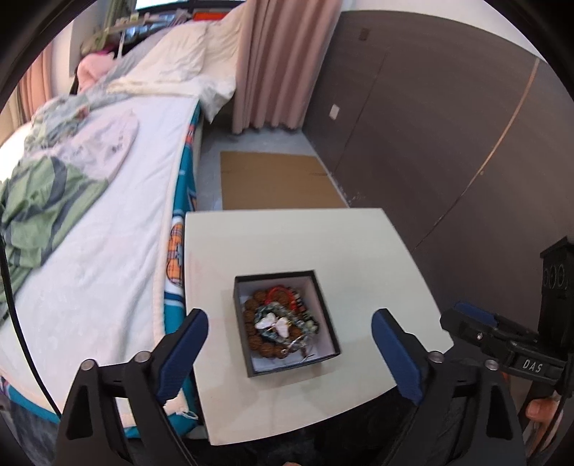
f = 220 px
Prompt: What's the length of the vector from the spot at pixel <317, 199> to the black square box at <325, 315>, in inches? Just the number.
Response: 40.2

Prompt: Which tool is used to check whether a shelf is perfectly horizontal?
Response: A spirit level

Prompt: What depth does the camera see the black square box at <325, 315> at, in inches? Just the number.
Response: 10.3

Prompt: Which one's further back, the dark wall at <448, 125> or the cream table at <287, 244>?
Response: dark wall

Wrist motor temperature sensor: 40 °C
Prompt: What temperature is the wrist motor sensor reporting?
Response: The wrist motor sensor is reporting 40 °C.

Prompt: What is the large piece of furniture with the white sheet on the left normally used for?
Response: It is normally used for sleeping or resting on.

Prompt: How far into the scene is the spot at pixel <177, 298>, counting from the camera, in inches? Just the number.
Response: 11.0

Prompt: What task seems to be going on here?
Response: The gripper seems to be getting ready to handle the open box of jewelry-like items or something inside it.

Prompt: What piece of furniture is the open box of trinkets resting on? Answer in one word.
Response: Table

